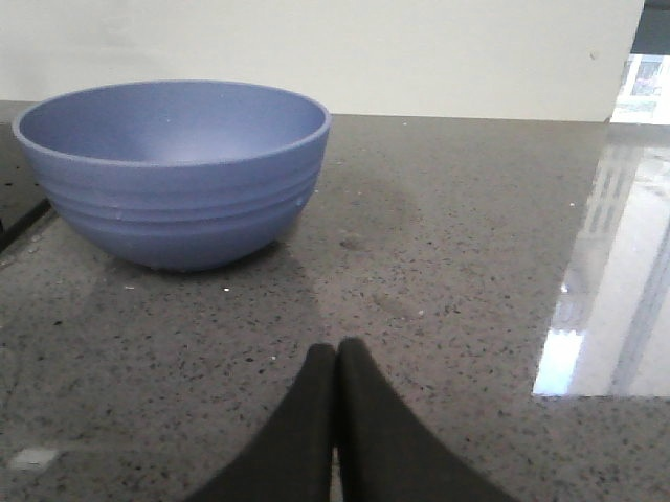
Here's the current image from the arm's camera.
What's the distance from the claw tips to the blue bowl at (x=180, y=175)?
(A) 2 inches
(B) 5 inches

(B) 5 inches

